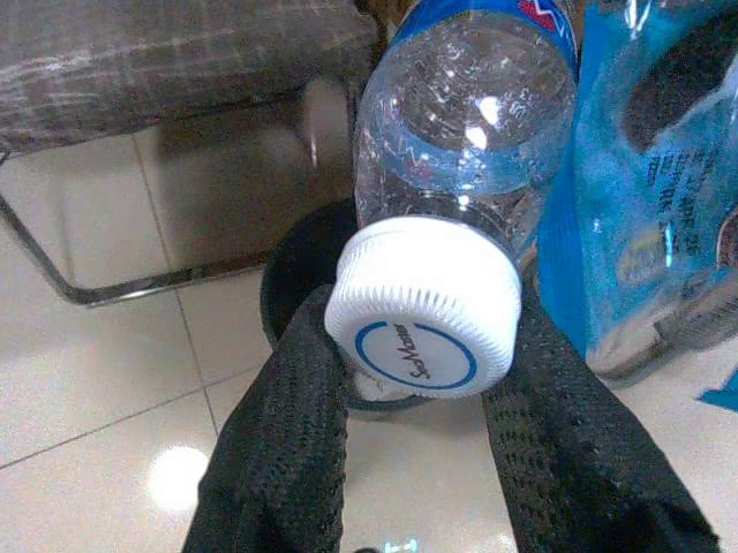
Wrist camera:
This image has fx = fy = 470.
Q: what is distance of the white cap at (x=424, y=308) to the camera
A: 2.4 in
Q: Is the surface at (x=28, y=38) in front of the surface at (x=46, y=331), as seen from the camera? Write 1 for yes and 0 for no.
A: 1
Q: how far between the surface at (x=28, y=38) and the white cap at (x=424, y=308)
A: 20.0 in
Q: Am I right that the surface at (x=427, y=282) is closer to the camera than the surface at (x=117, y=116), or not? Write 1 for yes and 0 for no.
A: 1
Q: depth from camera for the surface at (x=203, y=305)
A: 29.9 in
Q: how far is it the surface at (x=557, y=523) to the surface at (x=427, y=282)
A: 1.4 in
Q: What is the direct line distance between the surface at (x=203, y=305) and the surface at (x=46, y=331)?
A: 9.4 in
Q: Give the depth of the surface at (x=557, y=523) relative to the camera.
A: 2.4 in
